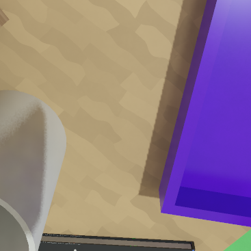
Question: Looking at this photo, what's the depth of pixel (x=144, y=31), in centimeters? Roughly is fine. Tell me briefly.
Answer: Measured from the camera, pixel (x=144, y=31) is 27 cm away.

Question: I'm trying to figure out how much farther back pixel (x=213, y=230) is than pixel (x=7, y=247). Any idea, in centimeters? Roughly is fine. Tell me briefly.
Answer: Pixel (x=213, y=230) is more remote from the camera than pixel (x=7, y=247) by 8 cm.

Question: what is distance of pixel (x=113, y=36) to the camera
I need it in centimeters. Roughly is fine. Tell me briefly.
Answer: The estimated depth of pixel (x=113, y=36) from the camera is 27 cm.

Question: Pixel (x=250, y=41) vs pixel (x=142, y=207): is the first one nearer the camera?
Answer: Yep.

